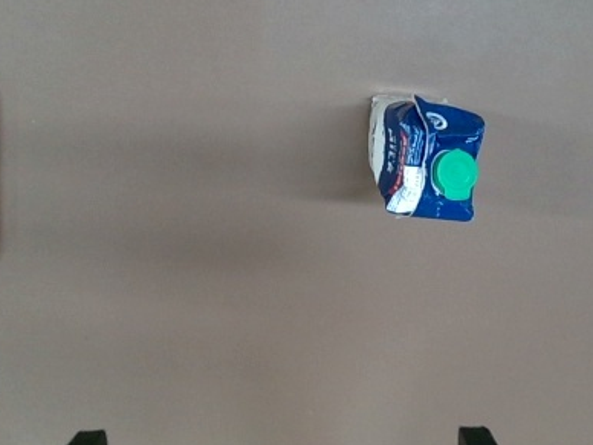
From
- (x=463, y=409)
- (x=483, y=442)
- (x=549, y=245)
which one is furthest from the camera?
(x=463, y=409)

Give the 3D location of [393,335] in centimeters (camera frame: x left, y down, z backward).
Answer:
(-10.9, 12.7, -65.8)

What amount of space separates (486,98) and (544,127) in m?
0.067

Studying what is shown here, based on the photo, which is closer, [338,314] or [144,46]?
[144,46]

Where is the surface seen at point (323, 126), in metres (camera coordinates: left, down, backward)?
(-0.028, -0.098, -0.602)

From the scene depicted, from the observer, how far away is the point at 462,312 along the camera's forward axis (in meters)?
0.646

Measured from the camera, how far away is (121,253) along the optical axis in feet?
2.134

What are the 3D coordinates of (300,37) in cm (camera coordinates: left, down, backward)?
(-0.4, -18.1, -58.0)

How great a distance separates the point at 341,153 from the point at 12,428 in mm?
513

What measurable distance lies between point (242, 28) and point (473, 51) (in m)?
0.228

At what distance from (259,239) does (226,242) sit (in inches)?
1.37

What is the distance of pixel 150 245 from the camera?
646 mm

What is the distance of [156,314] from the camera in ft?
2.189

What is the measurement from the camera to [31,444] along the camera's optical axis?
723 millimetres

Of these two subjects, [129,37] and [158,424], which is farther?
[158,424]

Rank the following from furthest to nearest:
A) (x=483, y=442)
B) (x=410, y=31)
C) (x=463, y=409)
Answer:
1. (x=463, y=409)
2. (x=410, y=31)
3. (x=483, y=442)

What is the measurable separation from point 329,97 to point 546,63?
0.217 meters

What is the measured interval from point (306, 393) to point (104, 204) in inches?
12.18

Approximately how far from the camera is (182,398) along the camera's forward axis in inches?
27.35

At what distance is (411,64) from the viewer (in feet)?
1.905

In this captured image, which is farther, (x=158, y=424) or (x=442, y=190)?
(x=158, y=424)

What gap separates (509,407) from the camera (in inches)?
26.54

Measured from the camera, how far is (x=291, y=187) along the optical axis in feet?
2.036
